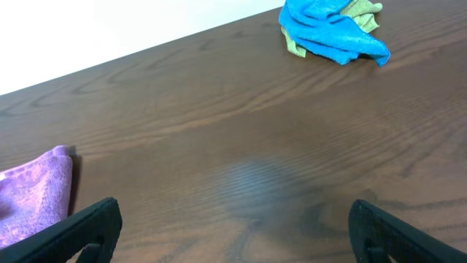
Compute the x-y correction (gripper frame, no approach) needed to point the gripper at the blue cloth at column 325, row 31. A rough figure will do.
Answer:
right: 17 centimetres, up: 6 centimetres
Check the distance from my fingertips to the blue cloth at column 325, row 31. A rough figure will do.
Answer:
approx. 43 centimetres
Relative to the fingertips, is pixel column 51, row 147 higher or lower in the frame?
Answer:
higher
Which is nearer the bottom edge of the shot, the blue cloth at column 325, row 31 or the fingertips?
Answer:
the fingertips
